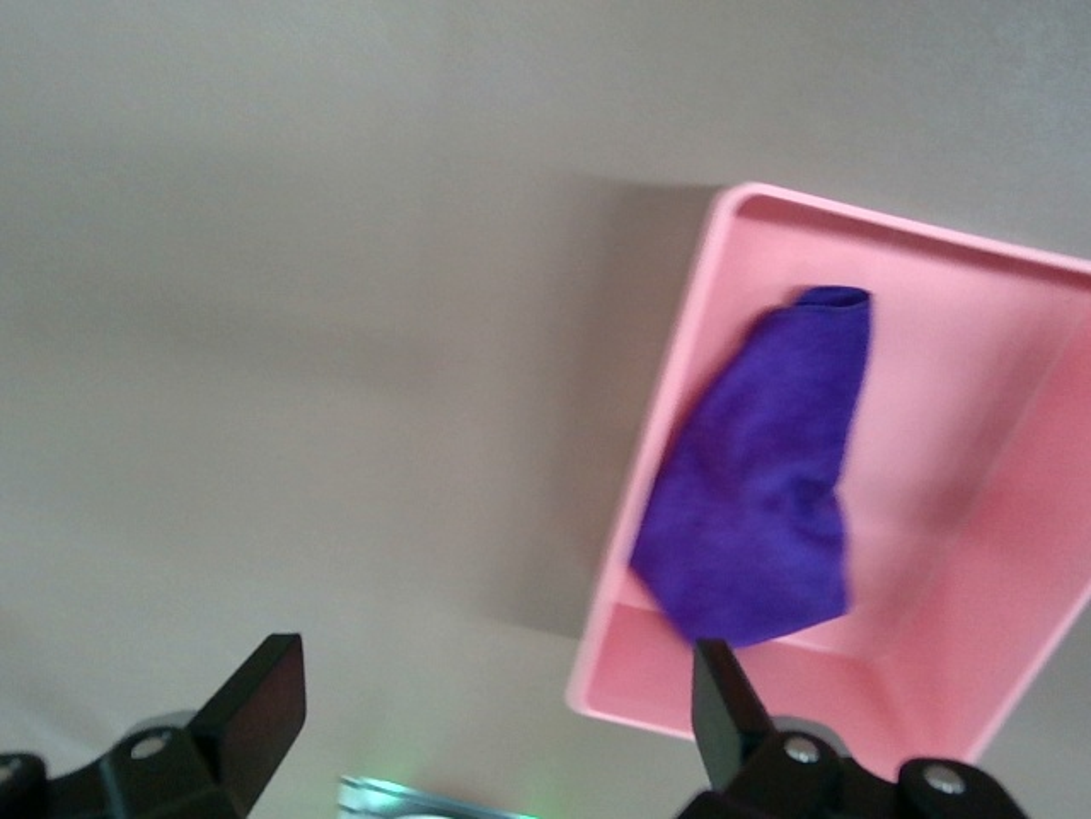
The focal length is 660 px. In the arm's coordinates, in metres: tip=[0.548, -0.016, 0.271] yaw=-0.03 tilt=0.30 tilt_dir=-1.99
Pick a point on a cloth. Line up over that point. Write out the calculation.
Cloth: pixel (761, 495)
Going straight down, the gripper lands at: (577, 340)
Error right in the image ~ 0.118 m
Error up in the image ~ -0.092 m
Image right, in the arm's axes = (cos(yaw), sin(yaw)) = (cos(-0.03), sin(-0.03)) = (1.000, -0.030)
Image up, in the arm's axes = (-sin(yaw), cos(yaw)) = (0.030, 1.000)
Move = error right * image right + error up * image up = 0.118 * (1.000, -0.030) + (-0.092) * (0.030, 1.000) = (0.115, -0.096) m
Goal = tip + move = (0.548, -0.016) + (0.115, -0.096) = (0.663, -0.112) m
Distance to move = sqrt(0.115**2 + (-0.096)**2) = 0.150 m
Lined up before the move (within 0.02 m)? 0.150 >= 0.02, so no
